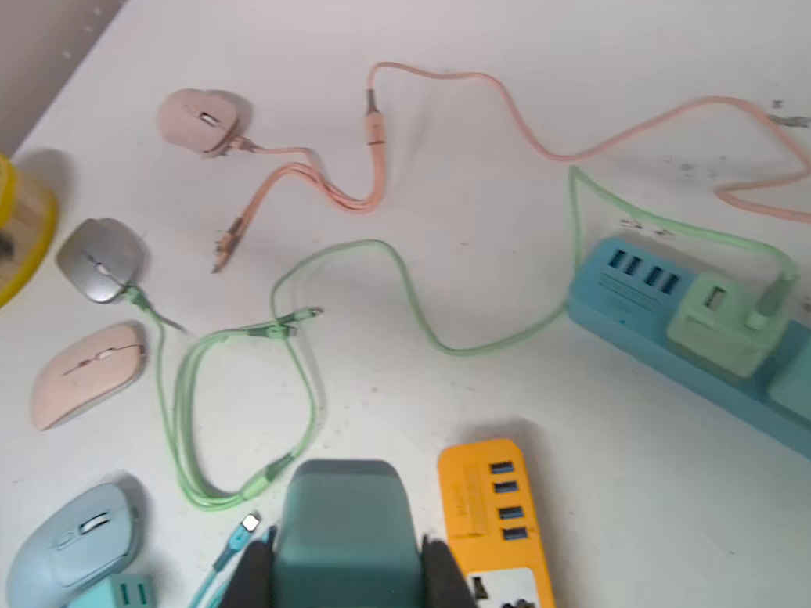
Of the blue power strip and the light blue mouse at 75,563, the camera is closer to the blue power strip.
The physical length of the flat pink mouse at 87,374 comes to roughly 117 mm.
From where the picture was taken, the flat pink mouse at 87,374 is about 443 mm away.
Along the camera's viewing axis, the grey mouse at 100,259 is 497 mm out.
